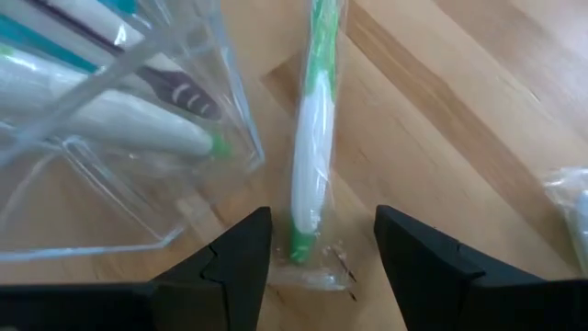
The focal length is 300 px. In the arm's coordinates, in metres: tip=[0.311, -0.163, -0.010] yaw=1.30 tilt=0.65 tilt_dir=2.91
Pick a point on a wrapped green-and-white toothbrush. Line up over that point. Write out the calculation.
Wrapped green-and-white toothbrush: pixel (310, 175)
Where the gripper would land: (328, 215)
Gap right in the image ~ -0.006 m
Gap up in the image ~ 0.012 m
Image right, in the arm's axes = (cos(yaw), sin(yaw)) = (cos(1.30), sin(1.30)) = (0.267, 0.964)
Image up, in the arm's axes = (-sin(yaw), cos(yaw)) = (-0.964, 0.267)
Move = gap right * image right + gap up * image up = -0.006 * (0.267, 0.964) + 0.012 * (-0.964, 0.267) = (-0.013, -0.003) m
Target = tip + move = (0.311, -0.163) + (-0.013, -0.003) = (0.298, -0.166) m
Length of the move = sqrt((-0.013)**2 + (-0.003)**2) = 0.013 m
Already lined up (within 0.02 m)? 0.013 < 0.02, so yes
